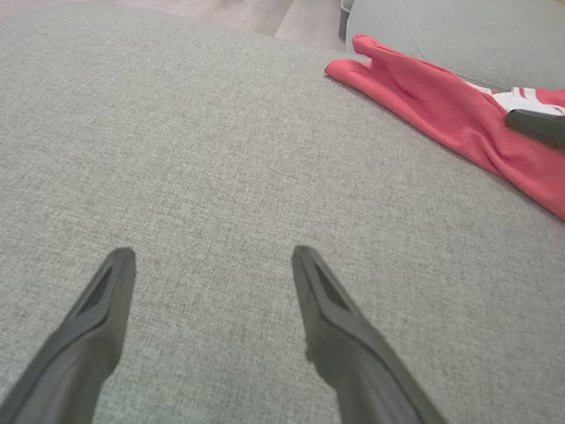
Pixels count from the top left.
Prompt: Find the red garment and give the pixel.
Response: <448, 113>

